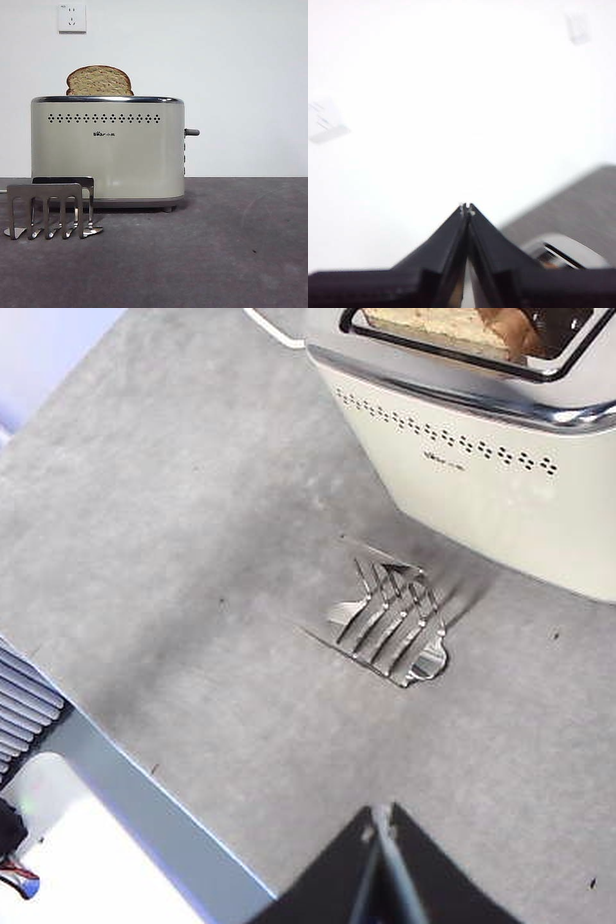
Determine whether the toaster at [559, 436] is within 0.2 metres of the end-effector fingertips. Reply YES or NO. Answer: NO
